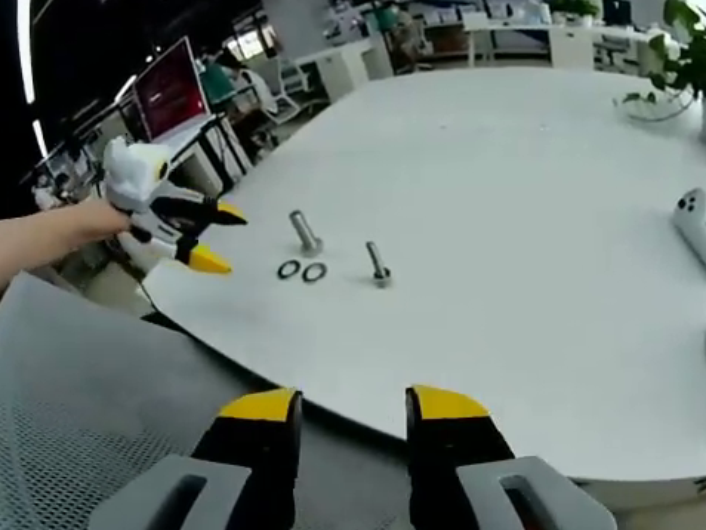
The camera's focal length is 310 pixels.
The estimated depth of the spot at pixel column 92, row 126 from the camera is 346cm.
The range from the camera to the washers at column 289, row 270 is 43cm.
The range from the camera to the spot at pixel column 271, row 357 is 33cm.
The depth gap between the spot at pixel column 283, row 424 and the farther spot at pixel column 317, row 276 is 32cm.
